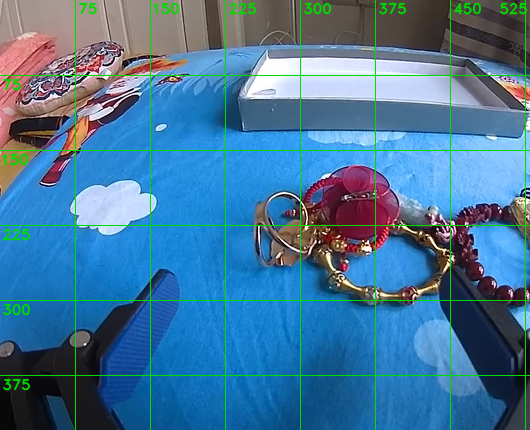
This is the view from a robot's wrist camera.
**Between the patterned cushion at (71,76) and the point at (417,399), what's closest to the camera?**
The point at (417,399)

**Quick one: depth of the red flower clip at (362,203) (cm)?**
Roughly 16.4 cm

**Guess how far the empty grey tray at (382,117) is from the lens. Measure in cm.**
Roughly 25.4 cm

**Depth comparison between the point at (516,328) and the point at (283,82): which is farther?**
The point at (283,82)

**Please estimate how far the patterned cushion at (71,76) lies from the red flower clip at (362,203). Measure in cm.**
Roughly 82.3 cm

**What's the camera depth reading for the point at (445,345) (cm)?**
Roughly 12.9 cm

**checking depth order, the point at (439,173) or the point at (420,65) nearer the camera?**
The point at (439,173)

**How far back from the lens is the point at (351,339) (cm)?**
Roughly 14.2 cm

